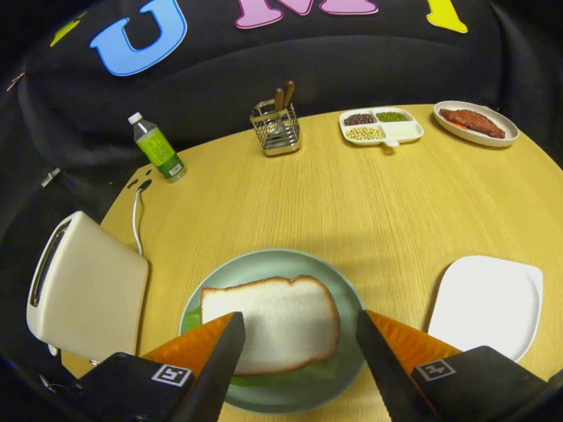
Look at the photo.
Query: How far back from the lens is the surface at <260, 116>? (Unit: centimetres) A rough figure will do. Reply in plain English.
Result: From the lens, the surface at <260, 116> is about 39 centimetres away.
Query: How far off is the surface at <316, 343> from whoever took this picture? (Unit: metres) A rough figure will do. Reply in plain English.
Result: The range from the camera to the surface at <316, 343> is 0.17 metres.
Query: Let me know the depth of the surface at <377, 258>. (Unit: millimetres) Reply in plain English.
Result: Looking through the camera, the surface at <377, 258> is about 239 millimetres away.
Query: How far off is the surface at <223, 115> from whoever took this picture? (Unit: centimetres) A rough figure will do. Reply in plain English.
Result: From where the picture was taken, the surface at <223, 115> is about 62 centimetres away.
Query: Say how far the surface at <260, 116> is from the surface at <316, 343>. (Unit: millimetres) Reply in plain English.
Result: The segment joining the surface at <260, 116> and the surface at <316, 343> has a length of 404 millimetres.
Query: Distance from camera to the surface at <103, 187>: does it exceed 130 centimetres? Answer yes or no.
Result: no
